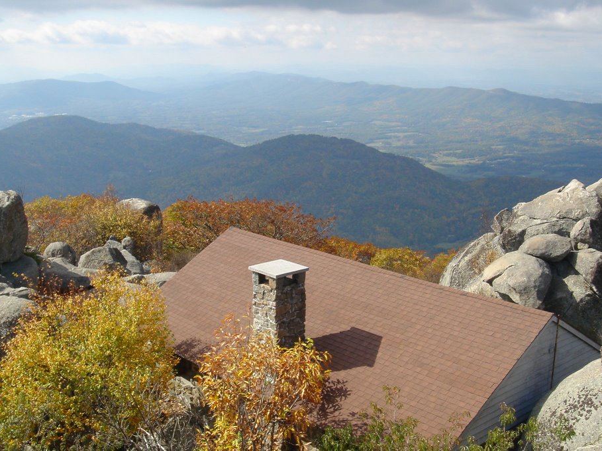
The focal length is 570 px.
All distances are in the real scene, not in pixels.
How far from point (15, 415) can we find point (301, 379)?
671cm

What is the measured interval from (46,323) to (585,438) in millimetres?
13512

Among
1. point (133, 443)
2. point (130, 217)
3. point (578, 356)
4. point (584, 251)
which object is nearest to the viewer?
point (133, 443)

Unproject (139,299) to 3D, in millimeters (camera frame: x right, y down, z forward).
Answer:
(-4448, 2053, 15581)

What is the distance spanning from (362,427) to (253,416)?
8.71ft

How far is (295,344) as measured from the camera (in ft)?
43.8

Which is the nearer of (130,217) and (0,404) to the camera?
(0,404)

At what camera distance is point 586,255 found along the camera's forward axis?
20.3 meters

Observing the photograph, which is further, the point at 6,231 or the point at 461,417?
the point at 6,231

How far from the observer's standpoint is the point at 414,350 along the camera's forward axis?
14.1m

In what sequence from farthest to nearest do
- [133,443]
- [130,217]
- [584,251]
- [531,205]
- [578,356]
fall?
1. [130,217]
2. [531,205]
3. [584,251]
4. [578,356]
5. [133,443]

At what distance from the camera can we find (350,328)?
15460 mm

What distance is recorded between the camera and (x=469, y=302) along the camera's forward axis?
14.7 meters

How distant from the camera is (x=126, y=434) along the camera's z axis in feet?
40.5

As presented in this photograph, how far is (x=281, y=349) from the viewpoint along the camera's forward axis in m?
13.1

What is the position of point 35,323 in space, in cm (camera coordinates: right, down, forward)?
(-731, 271, 1559)

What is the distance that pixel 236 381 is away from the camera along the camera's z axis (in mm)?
11524

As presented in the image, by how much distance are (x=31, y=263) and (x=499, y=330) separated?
20.1 m

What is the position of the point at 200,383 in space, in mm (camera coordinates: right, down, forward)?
(-2471, 3879, 13892)

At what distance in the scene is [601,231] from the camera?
22.5 m

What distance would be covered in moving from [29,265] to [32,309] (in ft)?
29.5

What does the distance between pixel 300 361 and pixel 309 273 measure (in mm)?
6120

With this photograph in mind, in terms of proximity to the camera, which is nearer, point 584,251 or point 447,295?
point 447,295
